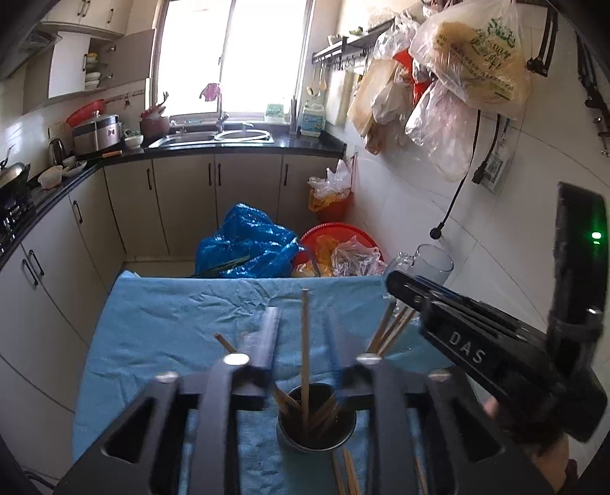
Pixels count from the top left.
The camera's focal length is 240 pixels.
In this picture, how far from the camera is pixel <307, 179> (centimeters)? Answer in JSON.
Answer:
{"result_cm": 129.6}
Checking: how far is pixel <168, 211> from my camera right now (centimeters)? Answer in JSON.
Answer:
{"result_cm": 122.5}
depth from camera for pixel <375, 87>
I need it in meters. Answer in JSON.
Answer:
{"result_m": 0.711}
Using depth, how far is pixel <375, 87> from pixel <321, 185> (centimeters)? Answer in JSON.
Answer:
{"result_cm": 54.0}
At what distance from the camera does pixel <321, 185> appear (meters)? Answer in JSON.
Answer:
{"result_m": 1.105}
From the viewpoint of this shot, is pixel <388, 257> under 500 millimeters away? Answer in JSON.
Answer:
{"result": false}
